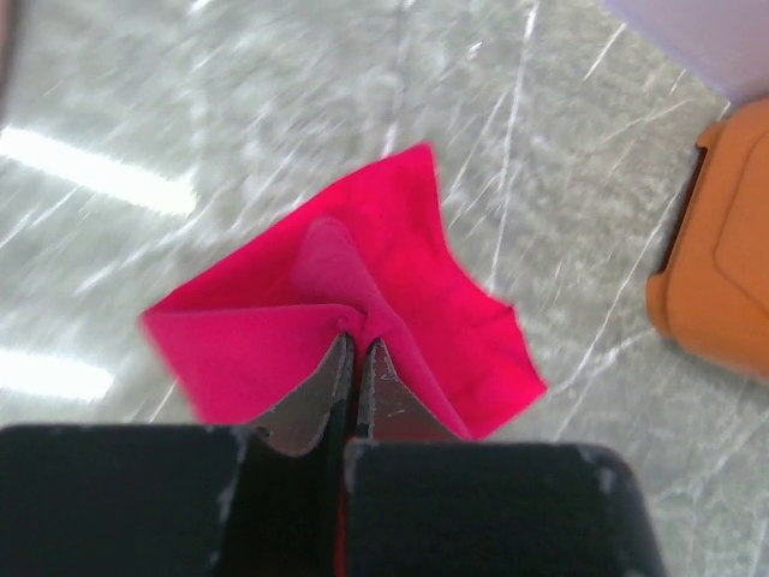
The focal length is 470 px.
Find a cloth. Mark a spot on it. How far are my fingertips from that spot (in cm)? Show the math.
Where the fingertips would meet: pixel (364, 347), depth ≈ 14.9 cm
Cloth: pixel (399, 279), depth ≈ 33.8 cm
Forward = object depth - fingertip depth = 33.8 - 14.9 = 18.9 cm
Right of the fingertips ≈ 1.8 cm
Down from the fingertips ≈ -2.6 cm
Distance = √(forward² + right² + down²) = √(18.9² + 1.8² + (-2.6)²) = 19.2 cm
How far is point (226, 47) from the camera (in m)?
0.288
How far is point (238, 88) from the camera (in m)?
0.293
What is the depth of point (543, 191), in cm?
38.5
